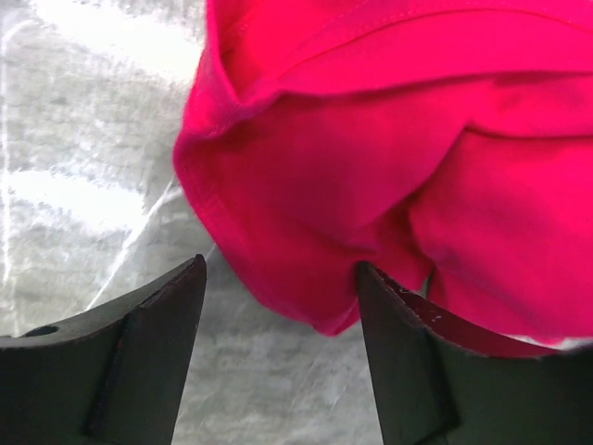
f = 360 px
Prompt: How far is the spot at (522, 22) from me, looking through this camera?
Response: About 9.8 cm.

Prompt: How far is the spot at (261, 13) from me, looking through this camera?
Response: About 10.1 cm.

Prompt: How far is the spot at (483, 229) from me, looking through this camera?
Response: About 12.0 cm.

